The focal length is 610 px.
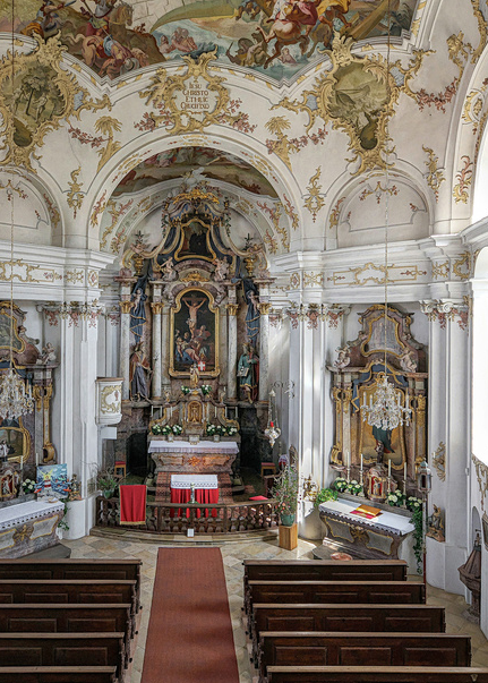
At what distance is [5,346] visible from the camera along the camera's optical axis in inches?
543

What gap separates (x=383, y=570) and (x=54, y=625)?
5677 mm

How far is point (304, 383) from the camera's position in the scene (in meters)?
15.8

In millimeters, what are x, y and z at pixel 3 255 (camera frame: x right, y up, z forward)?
(-5570, 2003, 13442)

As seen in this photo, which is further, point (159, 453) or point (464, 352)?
point (159, 453)

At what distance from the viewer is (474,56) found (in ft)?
36.8

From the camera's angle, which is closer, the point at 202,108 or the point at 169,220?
the point at 202,108

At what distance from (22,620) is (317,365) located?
9.40m

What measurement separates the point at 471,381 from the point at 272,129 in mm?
7281

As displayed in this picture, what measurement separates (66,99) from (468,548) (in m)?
12.7

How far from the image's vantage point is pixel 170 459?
1824 centimetres

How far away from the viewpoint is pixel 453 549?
1302cm

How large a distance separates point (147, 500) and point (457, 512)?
26.9 ft

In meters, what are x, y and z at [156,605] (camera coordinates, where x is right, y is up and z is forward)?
(-1.65, -4.84, 11.52)

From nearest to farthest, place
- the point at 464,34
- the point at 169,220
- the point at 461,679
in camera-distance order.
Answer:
1. the point at 461,679
2. the point at 464,34
3. the point at 169,220

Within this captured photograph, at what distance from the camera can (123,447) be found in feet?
66.2

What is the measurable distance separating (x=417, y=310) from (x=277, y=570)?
22.3 ft

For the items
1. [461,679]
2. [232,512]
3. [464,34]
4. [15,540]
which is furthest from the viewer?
[232,512]

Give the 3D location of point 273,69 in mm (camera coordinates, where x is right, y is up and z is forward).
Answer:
(660, 6260, 13559)

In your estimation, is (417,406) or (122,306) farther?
(122,306)

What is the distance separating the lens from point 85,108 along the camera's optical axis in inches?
529

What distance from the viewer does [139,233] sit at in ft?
66.2

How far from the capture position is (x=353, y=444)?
15.5 m
